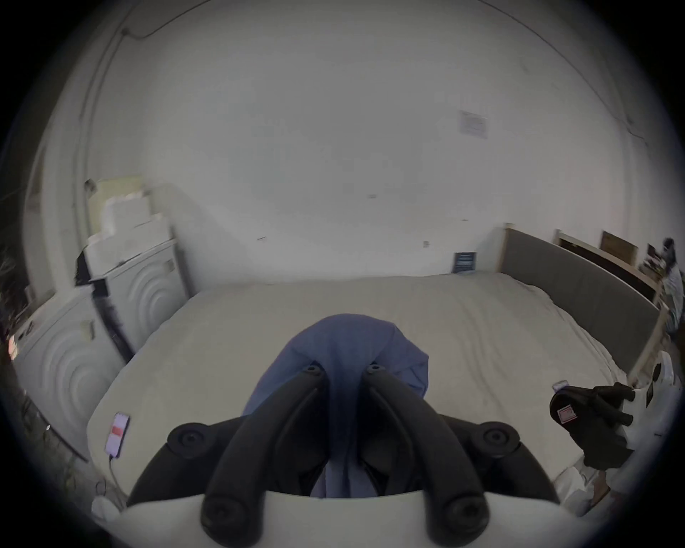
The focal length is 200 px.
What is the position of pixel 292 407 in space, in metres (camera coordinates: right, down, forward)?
(-0.018, 0.048, 0.062)

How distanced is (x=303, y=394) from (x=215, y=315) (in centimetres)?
95.8

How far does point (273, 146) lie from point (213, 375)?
3.657 ft

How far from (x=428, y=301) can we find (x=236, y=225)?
3.732 ft

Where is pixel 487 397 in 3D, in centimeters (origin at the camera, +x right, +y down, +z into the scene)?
(39.6, 33.4, 39.4)

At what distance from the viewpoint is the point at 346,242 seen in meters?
1.151

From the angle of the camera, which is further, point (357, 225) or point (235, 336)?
point (357, 225)

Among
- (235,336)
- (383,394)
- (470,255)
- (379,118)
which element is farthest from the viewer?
(470,255)

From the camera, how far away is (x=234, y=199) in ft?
3.401

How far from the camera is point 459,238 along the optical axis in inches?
45.45

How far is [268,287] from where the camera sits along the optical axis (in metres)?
1.100

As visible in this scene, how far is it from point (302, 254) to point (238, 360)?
724mm

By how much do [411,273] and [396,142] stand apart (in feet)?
2.585

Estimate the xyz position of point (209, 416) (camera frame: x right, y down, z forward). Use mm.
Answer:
(-357, 380, 380)

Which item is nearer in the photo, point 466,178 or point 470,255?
point 466,178

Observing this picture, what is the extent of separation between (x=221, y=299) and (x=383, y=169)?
112.7 cm

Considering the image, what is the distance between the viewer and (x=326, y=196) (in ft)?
3.469

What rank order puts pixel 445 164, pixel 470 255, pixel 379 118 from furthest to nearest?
pixel 470 255 → pixel 445 164 → pixel 379 118

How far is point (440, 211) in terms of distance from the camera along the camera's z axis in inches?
42.96

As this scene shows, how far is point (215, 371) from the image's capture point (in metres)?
0.529

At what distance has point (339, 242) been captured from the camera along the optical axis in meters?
1.152

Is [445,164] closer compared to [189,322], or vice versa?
[189,322]

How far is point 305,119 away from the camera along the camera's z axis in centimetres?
88.5
